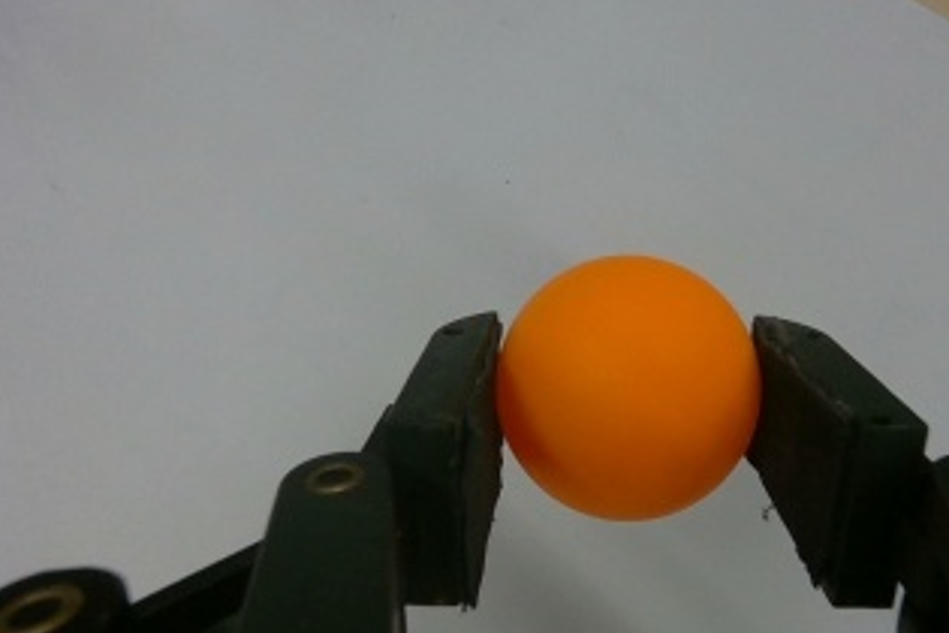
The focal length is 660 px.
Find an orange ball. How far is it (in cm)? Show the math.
Pixel: (628, 366)
Edge pixels: (498, 387), (757, 387)
Span in pixels = 757 - 498 = 259 px
Physical span ~ 3.6 cm
Distance from the camera = focal length * physical span / span in pixels = 660 * 3.6 / 259 = 9.2 cm
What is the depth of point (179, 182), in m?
0.203
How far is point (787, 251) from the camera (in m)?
0.220
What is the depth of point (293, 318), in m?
0.188
